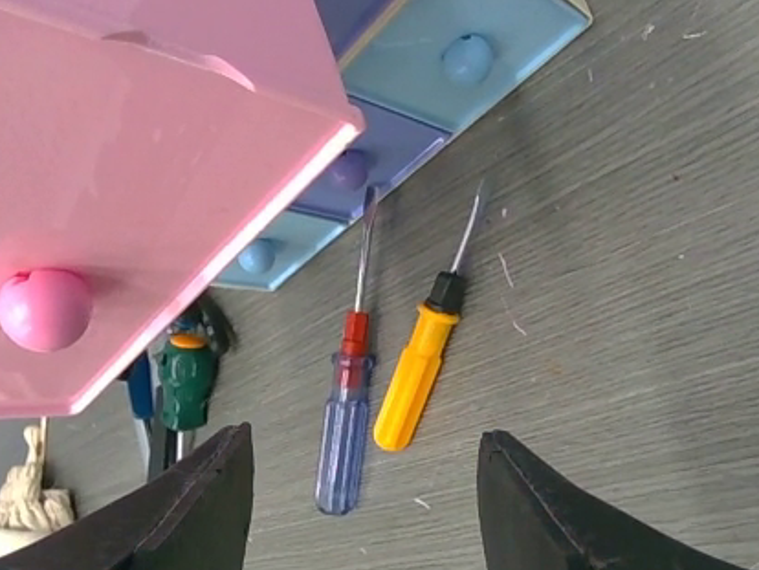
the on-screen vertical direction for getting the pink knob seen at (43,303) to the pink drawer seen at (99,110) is up
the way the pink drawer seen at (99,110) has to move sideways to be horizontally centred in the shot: right.
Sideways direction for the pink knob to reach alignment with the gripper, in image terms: right.
